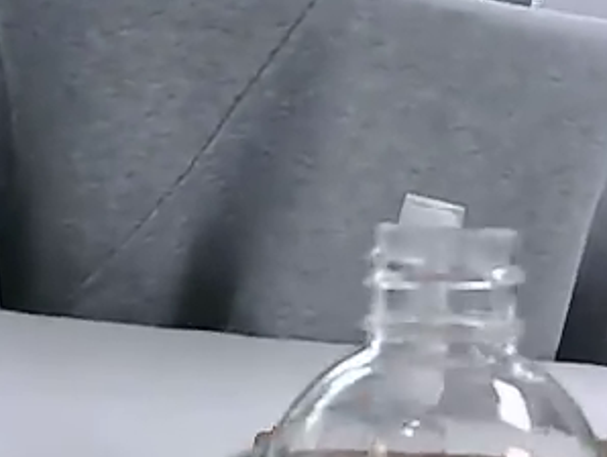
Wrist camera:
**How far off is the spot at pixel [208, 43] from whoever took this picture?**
That's 48.5cm.

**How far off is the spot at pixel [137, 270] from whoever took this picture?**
That's 53.5cm.

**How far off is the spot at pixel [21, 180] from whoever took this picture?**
That's 52.8cm.

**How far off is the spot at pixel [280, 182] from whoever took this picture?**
That's 50.8cm.

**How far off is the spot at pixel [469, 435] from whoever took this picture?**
That's 10.0cm.

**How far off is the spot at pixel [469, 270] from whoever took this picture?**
That's 10.8cm.

